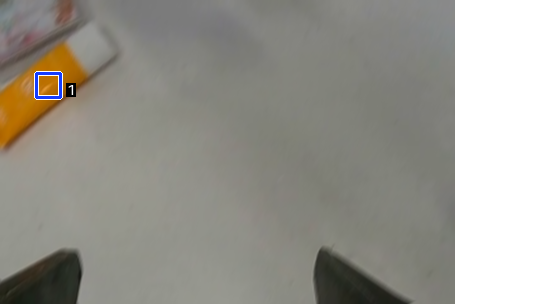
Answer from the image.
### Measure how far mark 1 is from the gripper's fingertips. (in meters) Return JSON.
{"value_m": 0.275}

